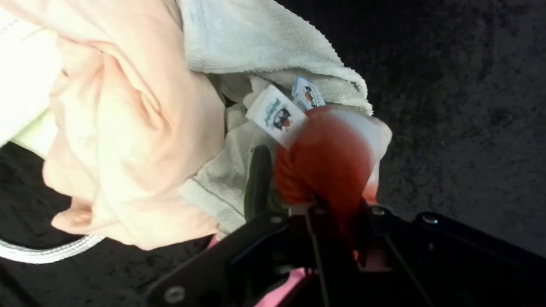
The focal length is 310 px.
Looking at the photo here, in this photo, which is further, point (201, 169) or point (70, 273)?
point (70, 273)

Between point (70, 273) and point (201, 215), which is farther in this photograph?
point (70, 273)

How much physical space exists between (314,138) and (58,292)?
352mm

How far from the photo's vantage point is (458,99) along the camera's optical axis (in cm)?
34.3

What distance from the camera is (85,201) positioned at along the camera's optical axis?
258 millimetres

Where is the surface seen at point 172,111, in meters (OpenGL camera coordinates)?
(-0.072, 0.031, -0.221)

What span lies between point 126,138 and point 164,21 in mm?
85

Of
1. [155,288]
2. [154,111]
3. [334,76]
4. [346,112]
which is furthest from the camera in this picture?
[334,76]

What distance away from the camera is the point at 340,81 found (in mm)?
269

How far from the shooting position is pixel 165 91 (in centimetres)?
21.7

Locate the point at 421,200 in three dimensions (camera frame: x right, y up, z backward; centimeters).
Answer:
(17.6, -5.4, -37.4)

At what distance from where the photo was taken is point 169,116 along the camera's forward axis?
22.2 centimetres

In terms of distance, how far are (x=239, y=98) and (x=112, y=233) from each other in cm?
15.6

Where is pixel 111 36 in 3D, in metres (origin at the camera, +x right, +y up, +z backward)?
(-0.108, 0.079, -0.207)

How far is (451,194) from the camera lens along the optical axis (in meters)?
0.378

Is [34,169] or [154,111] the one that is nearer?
[154,111]

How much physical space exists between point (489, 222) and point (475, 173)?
0.075m

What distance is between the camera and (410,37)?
31.5 centimetres

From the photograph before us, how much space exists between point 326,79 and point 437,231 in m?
0.177

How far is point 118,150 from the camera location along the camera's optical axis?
0.215 meters

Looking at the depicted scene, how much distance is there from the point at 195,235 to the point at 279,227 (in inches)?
7.50

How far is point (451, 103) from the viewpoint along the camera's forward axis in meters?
0.343

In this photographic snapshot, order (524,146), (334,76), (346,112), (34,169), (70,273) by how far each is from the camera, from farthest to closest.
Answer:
(524,146) > (70,273) > (34,169) > (334,76) > (346,112)
